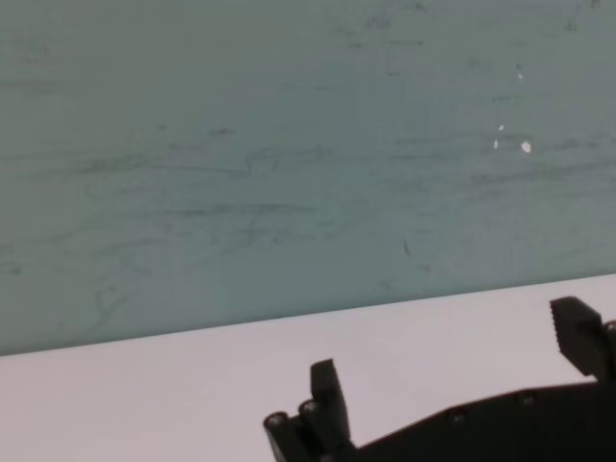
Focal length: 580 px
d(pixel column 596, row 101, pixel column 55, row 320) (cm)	48
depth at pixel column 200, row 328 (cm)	49
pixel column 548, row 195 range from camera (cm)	50
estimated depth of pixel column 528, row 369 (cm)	38
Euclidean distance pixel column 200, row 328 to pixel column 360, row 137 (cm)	21
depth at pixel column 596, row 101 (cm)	48
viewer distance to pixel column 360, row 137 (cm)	46
